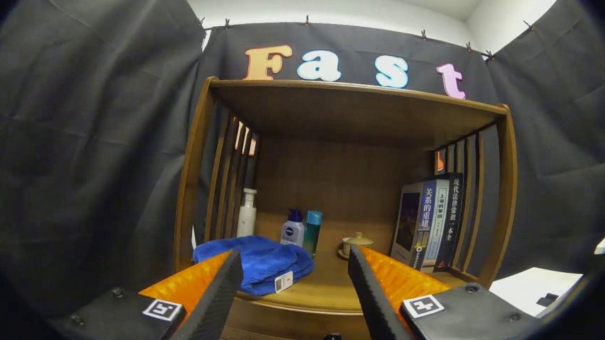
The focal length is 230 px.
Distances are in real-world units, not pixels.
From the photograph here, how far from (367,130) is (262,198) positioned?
0.424 meters

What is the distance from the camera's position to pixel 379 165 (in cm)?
72.7

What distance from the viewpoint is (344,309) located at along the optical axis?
336mm

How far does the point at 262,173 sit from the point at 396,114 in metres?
0.490

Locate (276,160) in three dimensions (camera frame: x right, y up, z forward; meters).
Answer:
(-0.086, 0.035, 0.763)

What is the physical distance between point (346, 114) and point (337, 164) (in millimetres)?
292

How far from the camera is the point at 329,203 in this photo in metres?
0.731

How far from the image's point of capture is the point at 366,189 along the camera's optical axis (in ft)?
2.376

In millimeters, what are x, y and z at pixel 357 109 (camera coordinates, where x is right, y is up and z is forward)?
(112, 138, 440)

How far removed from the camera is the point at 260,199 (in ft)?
2.477

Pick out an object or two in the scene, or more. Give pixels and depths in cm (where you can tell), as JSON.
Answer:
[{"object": "countertop", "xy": [326, 290]}, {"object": "teal bottle", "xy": [312, 230]}, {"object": "wooden cabinet", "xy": [290, 326]}, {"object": "folded blue towel", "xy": [254, 261]}, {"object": "small lidded pot", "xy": [355, 242]}, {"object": "wooden shelf", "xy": [354, 105], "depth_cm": 41.7}]

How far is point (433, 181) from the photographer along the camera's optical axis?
0.499 m

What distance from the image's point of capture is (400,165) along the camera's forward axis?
71.8cm

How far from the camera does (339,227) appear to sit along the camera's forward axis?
2.357 feet
